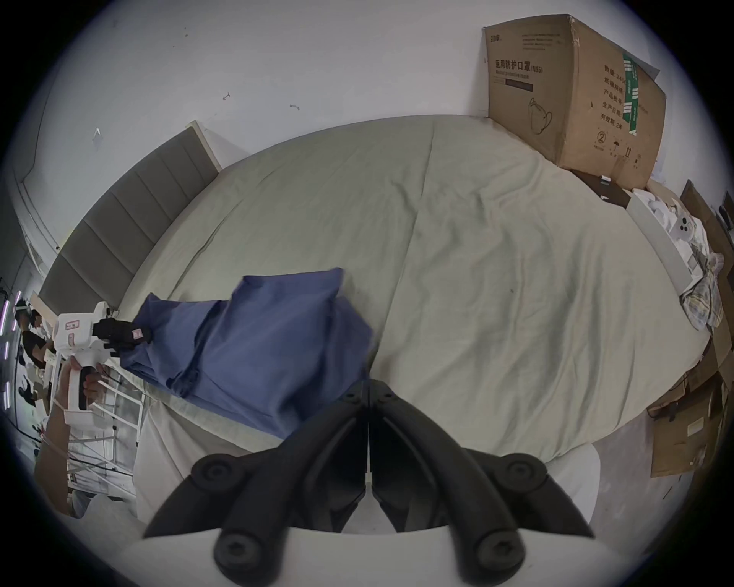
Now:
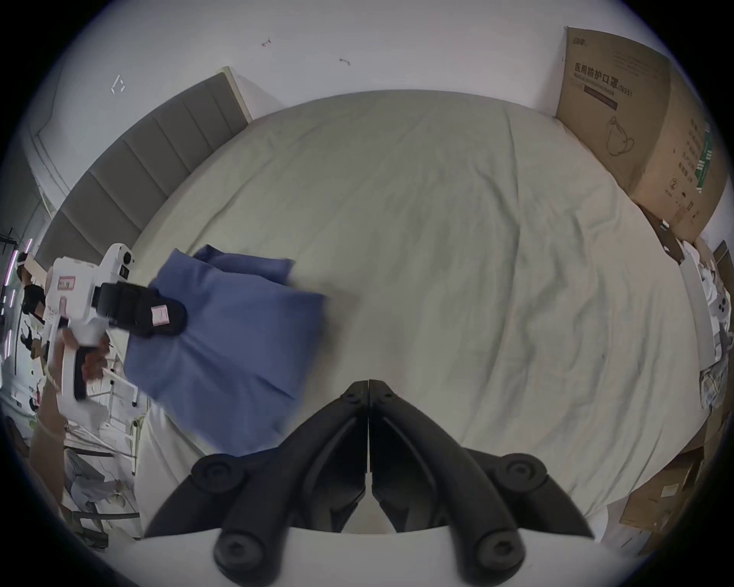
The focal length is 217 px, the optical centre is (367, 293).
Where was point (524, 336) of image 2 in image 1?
[418, 287]
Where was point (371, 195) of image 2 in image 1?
[307, 217]
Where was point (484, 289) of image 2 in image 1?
[383, 262]
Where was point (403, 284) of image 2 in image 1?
[324, 270]
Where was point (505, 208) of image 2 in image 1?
[409, 203]
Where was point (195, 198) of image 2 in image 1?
[181, 241]
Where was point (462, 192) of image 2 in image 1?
[374, 200]
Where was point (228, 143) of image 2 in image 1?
[203, 192]
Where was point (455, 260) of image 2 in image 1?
[362, 247]
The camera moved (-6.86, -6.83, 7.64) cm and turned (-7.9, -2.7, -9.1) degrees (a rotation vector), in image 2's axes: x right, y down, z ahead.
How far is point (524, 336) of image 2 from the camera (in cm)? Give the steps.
Match in image 1: (418, 287)
Lens distortion: too large to triangulate
Depth by eye ~ 16.0 cm
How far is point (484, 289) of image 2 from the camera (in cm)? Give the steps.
Match in image 1: (383, 262)
Lens distortion: too large to triangulate
Depth by eye ~ 18.7 cm
